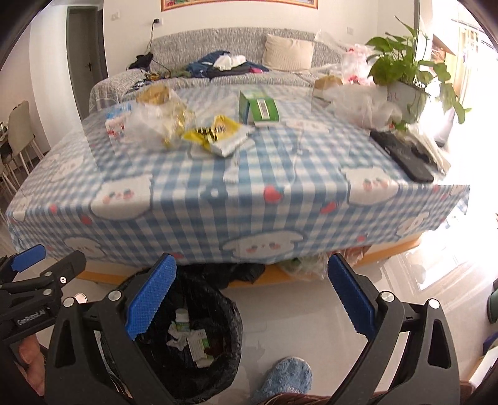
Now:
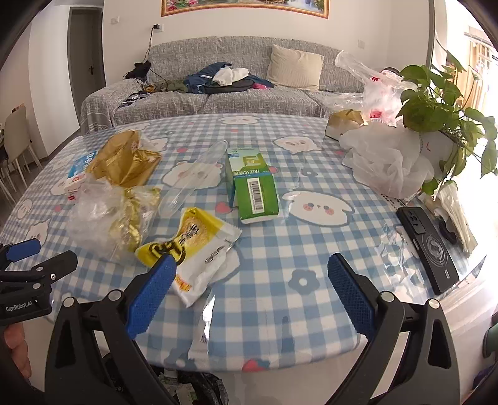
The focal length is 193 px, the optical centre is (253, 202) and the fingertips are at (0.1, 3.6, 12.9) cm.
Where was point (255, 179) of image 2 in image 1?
[263, 101]
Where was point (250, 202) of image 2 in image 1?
[260, 112]
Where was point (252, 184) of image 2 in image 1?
[260, 103]
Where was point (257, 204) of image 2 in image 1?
[264, 113]
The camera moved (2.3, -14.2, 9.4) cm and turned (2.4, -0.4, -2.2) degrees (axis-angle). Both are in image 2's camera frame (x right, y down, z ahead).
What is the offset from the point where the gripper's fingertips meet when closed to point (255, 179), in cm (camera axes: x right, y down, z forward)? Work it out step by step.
Same point in image 1: (263, 101)
Lens distortion: too large to triangulate
Estimated depth ≈ 22.6 cm
Right of the camera = (x - centre x) · depth / focal length = (255 - 253) · 22.6 / 193 = 0.2 cm
Down from the camera = (y - centre y) · depth / focal length = (179 - 202) · 22.6 / 193 = -2.7 cm
From the fingertips = (right, down, depth) - fingertips = (0.2, -2.7, 22.6) - (0.1, 3.6, 12.9) = (0.1, -6.3, 9.7) cm
Is that point where the fingertips would close? no
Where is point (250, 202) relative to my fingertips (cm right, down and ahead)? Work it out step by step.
Same point in image 1: (260, 112)
Lens distortion: too large to triangulate
Estimated depth ≈ 21.9 cm
Right of the camera = (x - centre x) · depth / focal length = (250 - 253) · 21.9 / 193 = -0.3 cm
Down from the camera = (y - centre y) · depth / focal length = (202 - 202) · 21.9 / 193 = 0.0 cm
From the fingertips = (right, down, depth) - fingertips = (-0.3, 0.0, 21.9) - (0.1, 3.6, 12.9) = (-0.4, -3.6, 9.0) cm
Is that point where the fingertips would close? no
